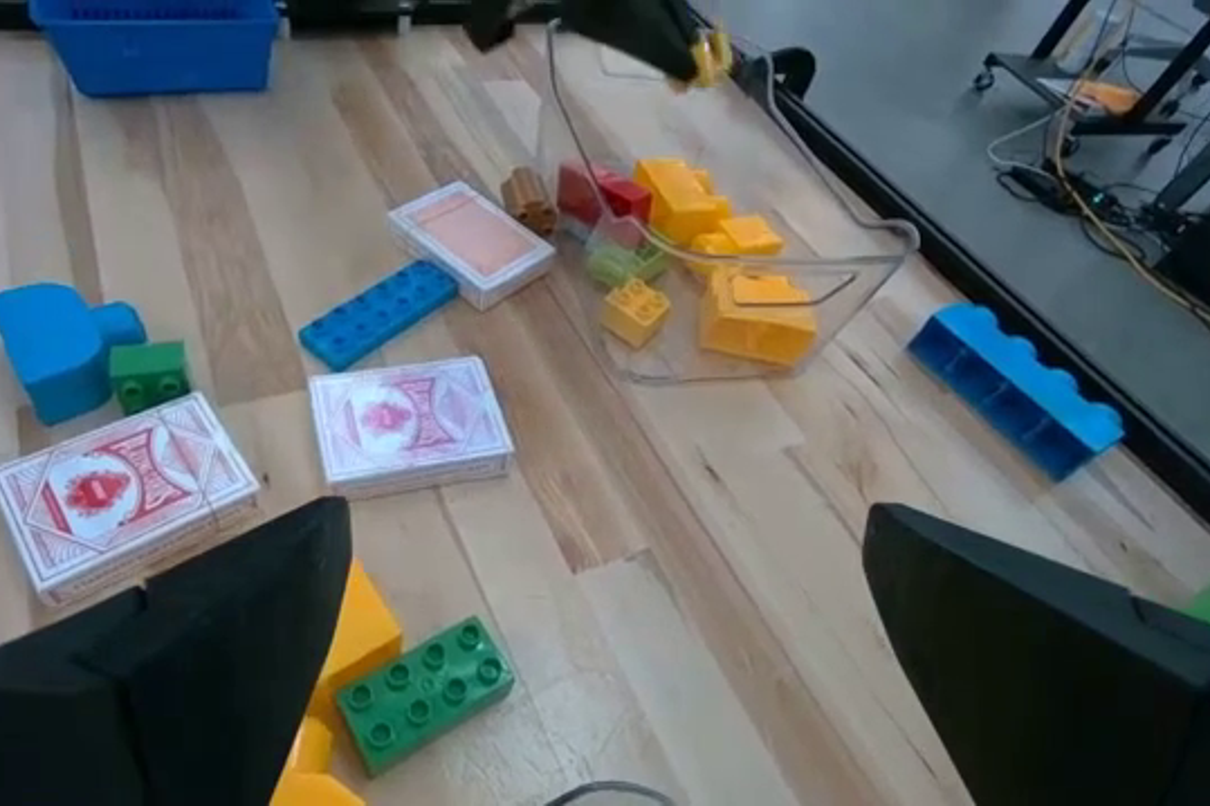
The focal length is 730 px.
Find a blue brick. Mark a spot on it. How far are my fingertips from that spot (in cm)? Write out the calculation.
Where the fingertips would meet: pixel (615, 528), depth: about 10.9 cm
Blue brick: pixel (1065, 427), depth: about 44.3 cm
Forward = object depth - fingertip depth = 44.3 - 10.9 = 33.4 cm
Right of the fingertips: about 30.8 cm
Down from the fingertips: about -0.4 cm
Total distance = sqrt(forward^2 + right^2 + down^2) = sqrt(33.4^2 + 30.8^2 + (-0.4)^2) = 45.4 cm
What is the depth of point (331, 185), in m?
0.50
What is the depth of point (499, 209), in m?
0.49
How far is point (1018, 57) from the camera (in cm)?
318.4
